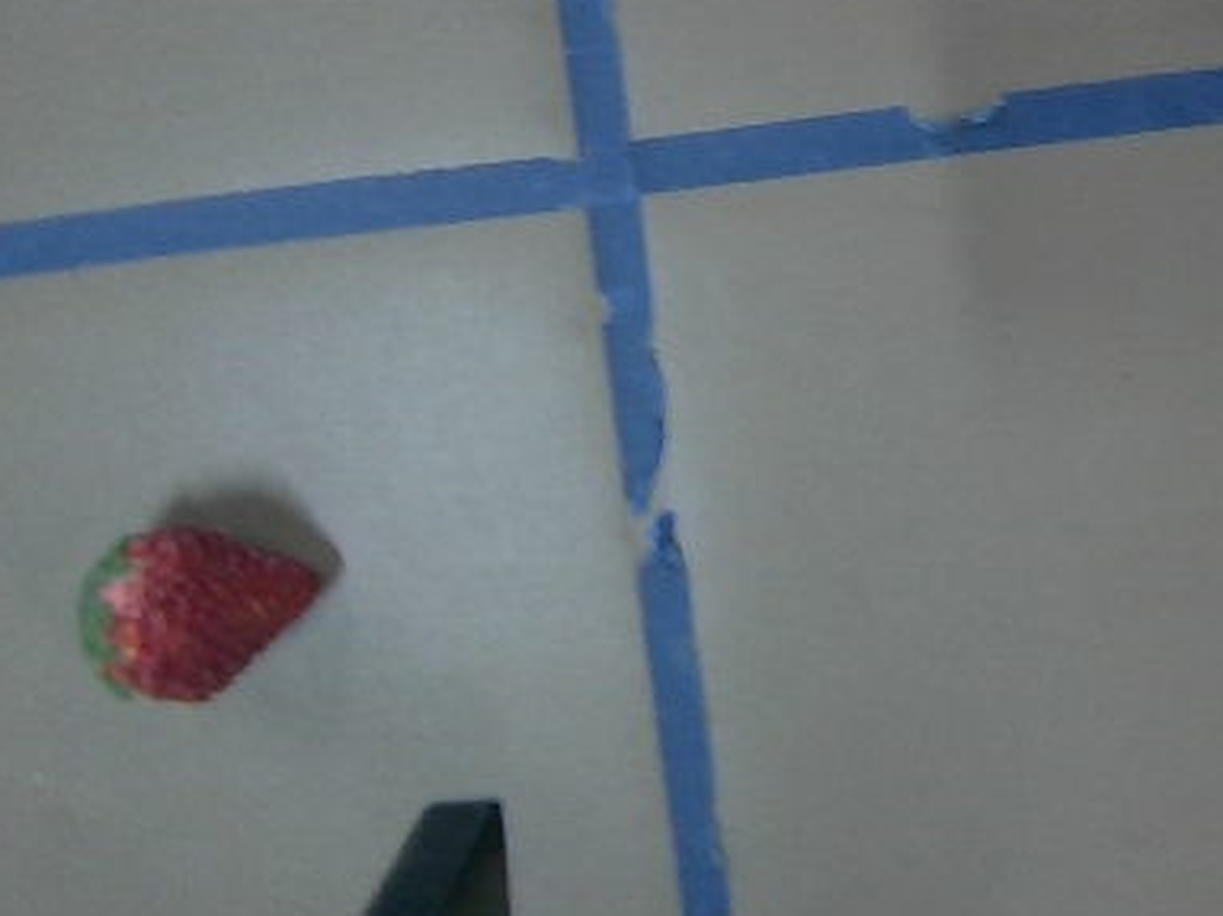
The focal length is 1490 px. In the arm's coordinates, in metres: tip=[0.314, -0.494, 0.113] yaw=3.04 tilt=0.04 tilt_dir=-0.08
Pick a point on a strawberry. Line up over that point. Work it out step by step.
Strawberry: at (180, 603)
Going straight down, the gripper lands at: (932, 539)
Error right in the picture ≈ -0.129 m
Error up in the picture ≈ -0.004 m
Picture right, in the arm's axes = (cos(yaw), sin(yaw)) = (cos(3.04), sin(3.04)) = (-0.995, 0.101)
Picture up, in the arm's axes = (-sin(yaw), cos(yaw)) = (-0.101, -0.995)
Move = error right * picture right + error up * picture up = -0.129 * (-0.995, 0.101) + (-0.004) * (-0.101, -0.995) = (0.129, -0.009) m
Goal = tip + move = (0.314, -0.494) + (0.129, -0.009) = (0.443, -0.503) m
Distance to move = sqrt(0.129^2 + (-0.009)^2) = 0.129 m
Lined up already (within 0.02 m)? 0.129 >= 0.02, so no
